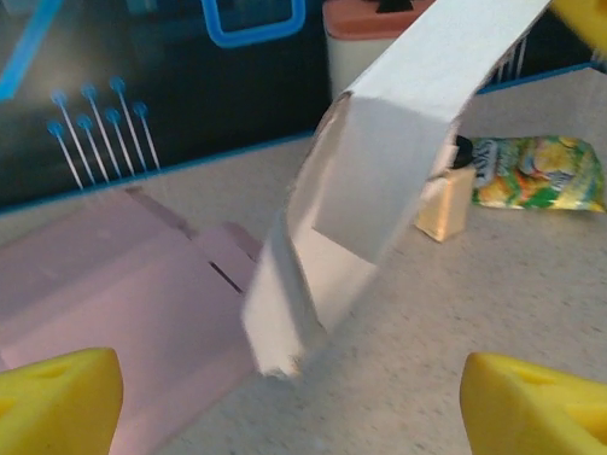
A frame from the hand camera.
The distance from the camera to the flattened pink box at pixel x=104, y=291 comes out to 44.5 cm.
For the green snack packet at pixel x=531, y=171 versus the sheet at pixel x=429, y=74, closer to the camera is the sheet.
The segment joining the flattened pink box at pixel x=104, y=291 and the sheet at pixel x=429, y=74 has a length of 41.5 cm.
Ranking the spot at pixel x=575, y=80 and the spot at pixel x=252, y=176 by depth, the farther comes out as the spot at pixel x=575, y=80.
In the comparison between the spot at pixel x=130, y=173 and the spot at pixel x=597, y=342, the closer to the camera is the spot at pixel x=597, y=342.
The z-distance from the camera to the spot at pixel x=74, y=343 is 40.6 cm.
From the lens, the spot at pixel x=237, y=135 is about 68.6 cm away.
